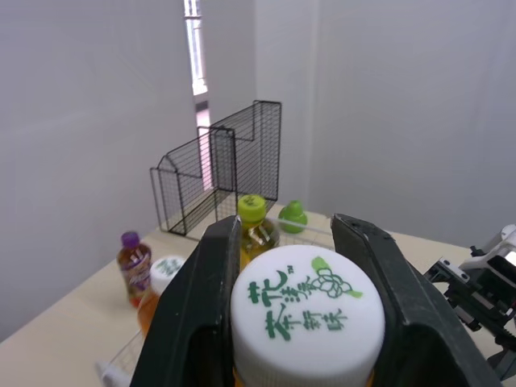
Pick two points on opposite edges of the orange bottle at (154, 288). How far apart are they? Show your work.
Physical span ≈ 6.3 cm
Edge pixels: (138, 320), (172, 255)
Apparent span = √((172 - 138)² + (320 - 255)²) = 73 px
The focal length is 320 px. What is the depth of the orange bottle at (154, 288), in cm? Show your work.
Depth = focal length · physical span / apparent span = 320 · 6.3 / 73 = 27.6 cm
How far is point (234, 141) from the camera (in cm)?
62.6
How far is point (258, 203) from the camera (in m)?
0.346
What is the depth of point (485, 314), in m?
0.288
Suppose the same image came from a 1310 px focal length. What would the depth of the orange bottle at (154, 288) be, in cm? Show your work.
Depth = focal length · physical span / apparent span = 1310 · 6.3 / 73 = 113.1 cm
